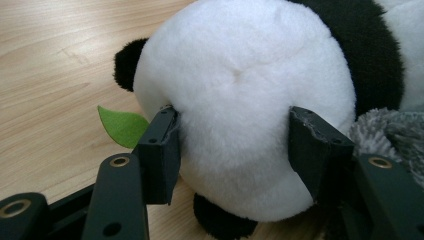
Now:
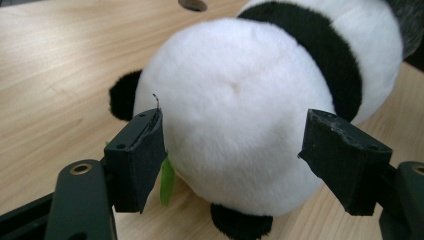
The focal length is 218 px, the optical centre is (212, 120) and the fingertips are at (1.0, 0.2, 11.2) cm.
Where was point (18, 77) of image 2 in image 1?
[34, 38]
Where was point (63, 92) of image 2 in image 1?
[74, 56]
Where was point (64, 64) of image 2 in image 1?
[79, 30]
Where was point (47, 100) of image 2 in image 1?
[58, 62]
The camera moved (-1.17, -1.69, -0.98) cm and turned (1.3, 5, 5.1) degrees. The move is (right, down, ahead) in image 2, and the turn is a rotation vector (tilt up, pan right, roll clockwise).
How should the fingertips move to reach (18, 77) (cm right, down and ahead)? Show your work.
In image 1: (34, 38)
Lens distortion: small
Without the rotation = (34, 38) rotated by (-1.3, -5, -5.1) degrees = (-6, 55)
Disparity in x = -6 − 18 = -24 px
Pixels from centre = -6 − 212 = -218 px
Depth = (focal length × move right − pixels from centre × move ahead) ÷ disparity = (218 × (-1.17) − (-218) × (-0.98)) ÷ (-24) = (-255.06 − 213.64) ÷ (-24) = -468.7 ÷ (-24) = 19.5 cm
Right of the camera ≈ -17.5 cm
Down from the camera ≈ -3.9 cm
Offset = (right, down, depth) − fingertips = (-17.5, -3.9, 19.5) − (1.0, 0.2, 11.2) = (-18.5, -4.1, 8.3) cm
Would the fingertips close on that exact spot? no
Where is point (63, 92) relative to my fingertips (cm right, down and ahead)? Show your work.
In image 1: (74, 56)
Lens distortion: small
Without the rotation = (74, 56) rotated by (-1.3, -5, -5.1) degrees = (41, 72)
Disparity in x = 41 − 63 = -22 px
Pixels from centre = 41 − 212 = -171 px
Depth = (focal length × move right − pixels from centre × move ahead) ÷ disparity = (218 × (-1.17) − (-171) × (-0.98)) ÷ (-22) = (-255.06 − 167.58) ÷ (-22) = -422.64 ÷ (-22) = 19.2 cm
Right of the camera = (x − centre x) × depth ÷ focal length = (63 − 212) × 19.2 ÷ 218 = -13.1 cm
Down from the camera = (y − centre y) × depth ÷ focal length = (92 − 120) × 19.2 ÷ 218 = -2.5 cm
Offset = (right, down, depth) − fingertips = (-13.1, -2.5, 19.2) − (1.0, 0.2, 11.2) = (-14.1, -2.7, 8.0) cm
Would the fingertips close on that exact spot? no
